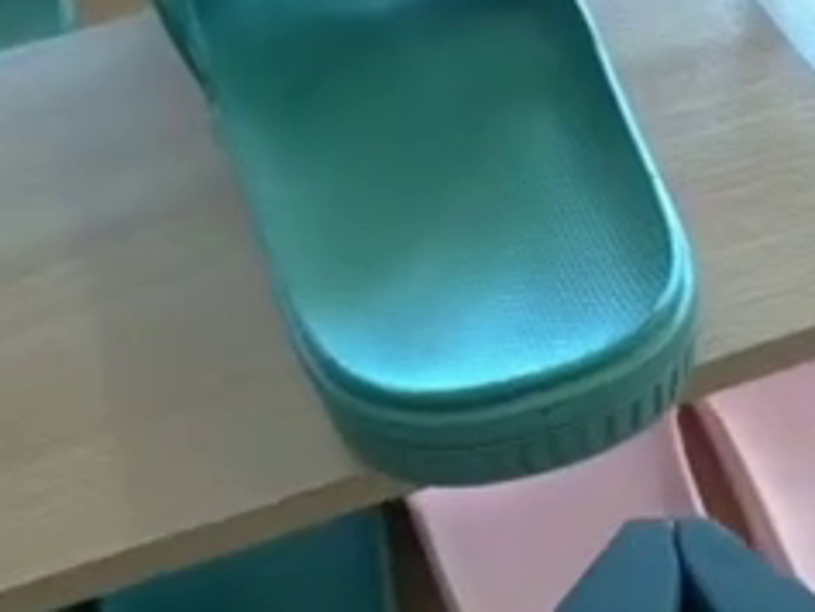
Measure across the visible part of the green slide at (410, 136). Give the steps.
True size ≈ 8.5 cm
Edges: (247, 194), (607, 67)
Size in pixels = √((607 - 247)² + (194 - 67)²) = 382 px
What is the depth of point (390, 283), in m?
0.219
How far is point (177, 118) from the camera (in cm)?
30.3
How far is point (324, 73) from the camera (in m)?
0.266
